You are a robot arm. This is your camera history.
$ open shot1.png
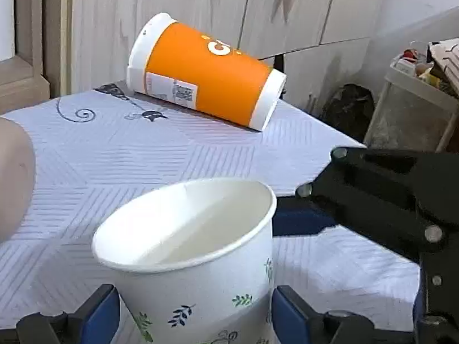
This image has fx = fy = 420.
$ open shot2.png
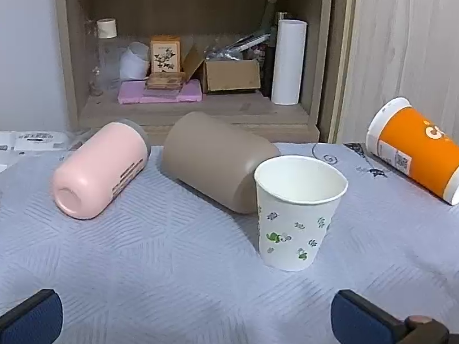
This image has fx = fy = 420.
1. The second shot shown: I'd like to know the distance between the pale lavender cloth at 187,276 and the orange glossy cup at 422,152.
approx 308 millimetres
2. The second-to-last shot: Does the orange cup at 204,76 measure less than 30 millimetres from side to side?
no
